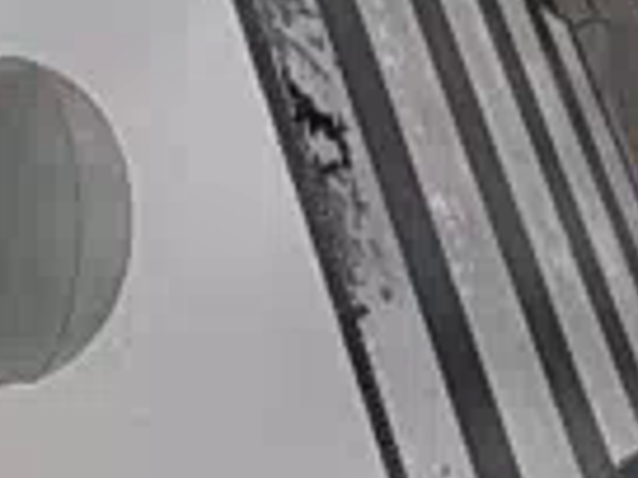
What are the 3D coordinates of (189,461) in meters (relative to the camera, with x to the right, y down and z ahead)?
(-0.057, 0.097, 0.444)

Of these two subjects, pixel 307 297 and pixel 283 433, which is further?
pixel 307 297

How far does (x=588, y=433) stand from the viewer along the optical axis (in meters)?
3.809

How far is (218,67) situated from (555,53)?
5.402 meters

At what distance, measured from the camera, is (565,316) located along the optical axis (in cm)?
408.6

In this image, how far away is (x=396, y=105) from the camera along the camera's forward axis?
3301 millimetres

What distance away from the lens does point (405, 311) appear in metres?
2.791

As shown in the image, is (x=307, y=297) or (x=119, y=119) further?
(x=307, y=297)

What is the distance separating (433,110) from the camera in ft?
11.823

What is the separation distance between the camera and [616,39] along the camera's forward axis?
23.657 ft

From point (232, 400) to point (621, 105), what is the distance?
21.590 feet

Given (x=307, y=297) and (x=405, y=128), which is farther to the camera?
(x=405, y=128)

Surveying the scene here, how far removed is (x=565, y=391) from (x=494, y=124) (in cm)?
107.6

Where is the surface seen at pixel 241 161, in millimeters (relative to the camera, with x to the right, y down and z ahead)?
(-45, -43, 579)

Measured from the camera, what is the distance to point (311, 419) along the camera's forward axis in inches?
21.55

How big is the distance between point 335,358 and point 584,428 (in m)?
3.324

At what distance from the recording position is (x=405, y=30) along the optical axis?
3681 millimetres

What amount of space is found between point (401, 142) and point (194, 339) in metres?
2.770

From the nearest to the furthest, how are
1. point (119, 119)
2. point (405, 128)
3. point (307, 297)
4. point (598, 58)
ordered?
point (119, 119) → point (307, 297) → point (405, 128) → point (598, 58)

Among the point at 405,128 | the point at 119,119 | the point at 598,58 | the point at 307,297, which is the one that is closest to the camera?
the point at 119,119

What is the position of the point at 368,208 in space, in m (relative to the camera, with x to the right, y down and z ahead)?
(0.115, -0.081, 2.810)

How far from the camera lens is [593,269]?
4742mm

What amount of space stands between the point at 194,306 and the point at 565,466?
3146mm
